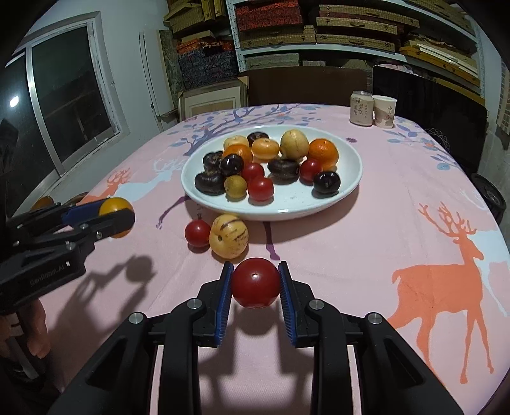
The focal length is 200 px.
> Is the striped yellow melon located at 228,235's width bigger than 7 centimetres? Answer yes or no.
no
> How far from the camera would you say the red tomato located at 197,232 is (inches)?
I'd estimate 7.6 inches.
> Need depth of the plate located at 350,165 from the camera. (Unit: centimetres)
The camera is 24.4 centimetres from the plate located at 350,165.
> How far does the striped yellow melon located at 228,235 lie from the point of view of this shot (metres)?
0.169 metres, roughly.
